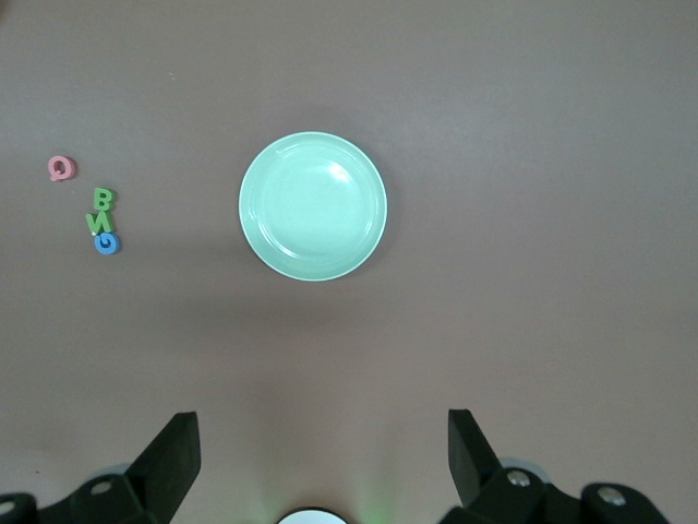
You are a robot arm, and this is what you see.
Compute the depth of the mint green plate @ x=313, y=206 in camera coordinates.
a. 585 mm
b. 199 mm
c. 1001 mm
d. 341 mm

a

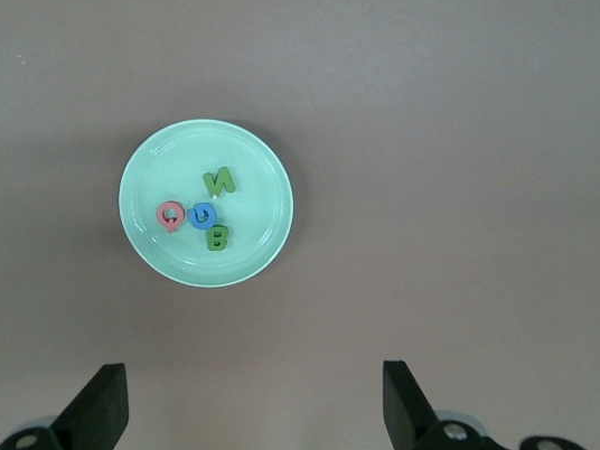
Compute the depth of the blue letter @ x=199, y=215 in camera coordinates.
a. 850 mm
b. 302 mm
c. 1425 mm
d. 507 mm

d

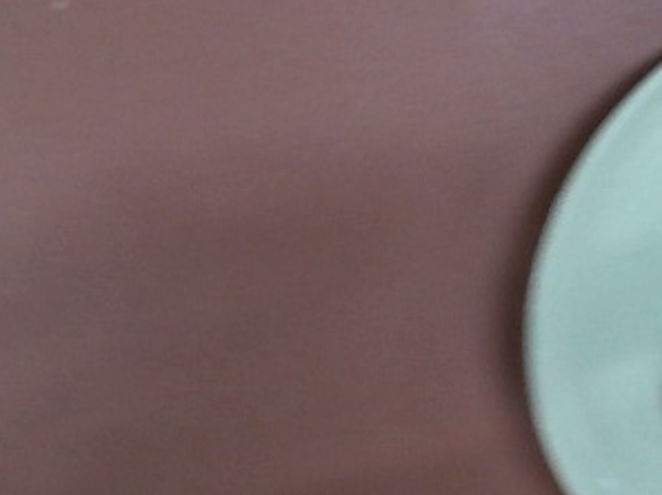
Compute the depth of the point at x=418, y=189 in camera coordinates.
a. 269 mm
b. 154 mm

a

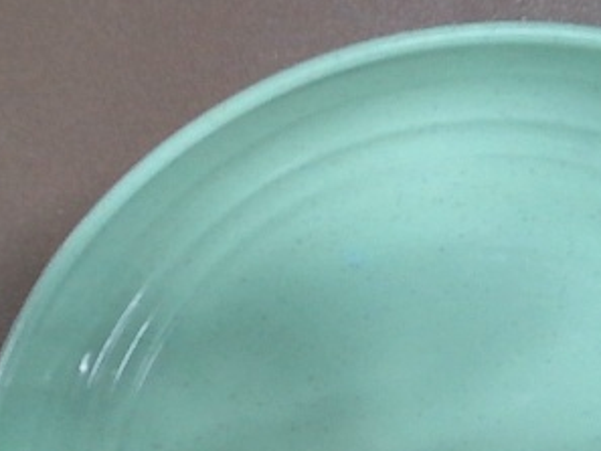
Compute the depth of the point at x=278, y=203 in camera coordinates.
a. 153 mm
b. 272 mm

a

